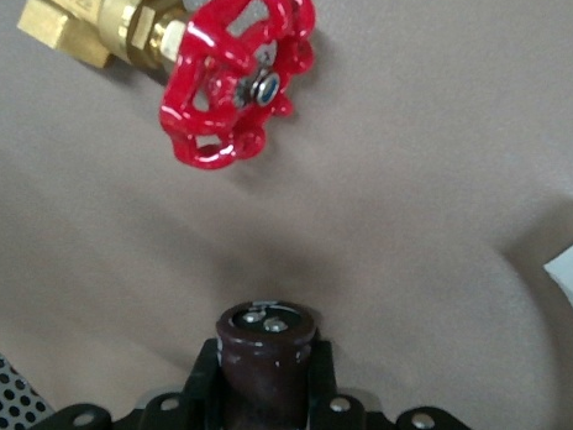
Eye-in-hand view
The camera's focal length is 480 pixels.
Input: Need depth of pixel 562,141 from the camera.
Output: 0.142 m.
Input: the depth at pixel 135,300?
Output: About 0.164 m.
Input: What's the camera's distance to pixel 173,206?
Output: It's about 0.155 m away.
Input: depth from camera for the red-handled brass valve located at 237,64
Output: I'd estimate 0.101 m.
Input: What's the spatial distance between the red-handled brass valve located at 237,64 and the dark brown electrolytic capacitor located at 266,351?
Output: Just about 0.077 m.
Input: How far is pixel 209,362 from where the picture was taken?
Output: About 0.146 m from the camera.
